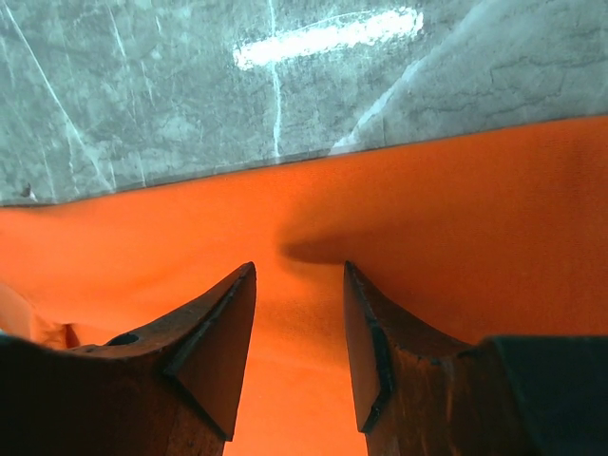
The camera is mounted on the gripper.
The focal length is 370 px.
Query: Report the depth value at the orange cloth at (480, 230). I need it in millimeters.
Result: ~114 mm.
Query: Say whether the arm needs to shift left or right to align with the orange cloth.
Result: Right.
